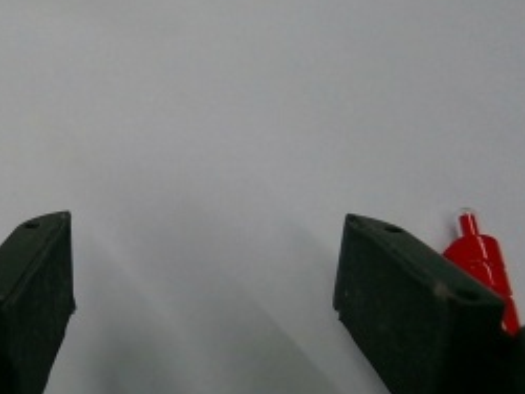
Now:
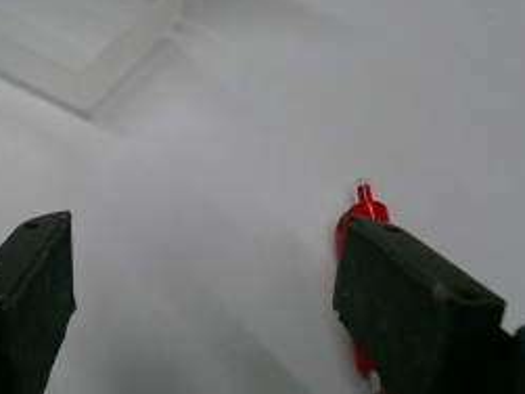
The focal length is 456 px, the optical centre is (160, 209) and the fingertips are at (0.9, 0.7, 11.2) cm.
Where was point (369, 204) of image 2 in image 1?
[478, 238]
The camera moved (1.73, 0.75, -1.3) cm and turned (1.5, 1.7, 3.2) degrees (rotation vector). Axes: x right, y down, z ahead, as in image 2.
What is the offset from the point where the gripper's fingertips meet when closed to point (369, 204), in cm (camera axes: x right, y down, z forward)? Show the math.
Same point in image 1: (478, 238)
Lens distortion: small
Without the rotation = (478, 238) rotated by (-1.5, -1.7, -3.2) degrees = (460, 232)
Parallax in x = 460 - 369 = 91 px
Pixels from centre = 460 - 160 = 300 px
Depth = (focal length × move right - pixels from centre × move ahead) / parallax = (456 × 1.73 - 300 × (-1.3)) / 91 = (788.88 - (-390)) / 91 = 1178.88 / 91 = 13.0 cm
Right of the camera = (x - centre x) × depth / focal length = (369 - 160) × 13.0 / 456 = 6.0 cm
Down from the camera = (y - centre y) × depth / focal length = (204 - 209) × 13.0 / 456 = -0.1 cm
From the fingertips = (right, down, depth) - fingertips = (6.0, -0.1, 13.0) - (0.9, 0.7, 11.2) = (5.1, -0.8, 1.8) cm
Between the fingers? no
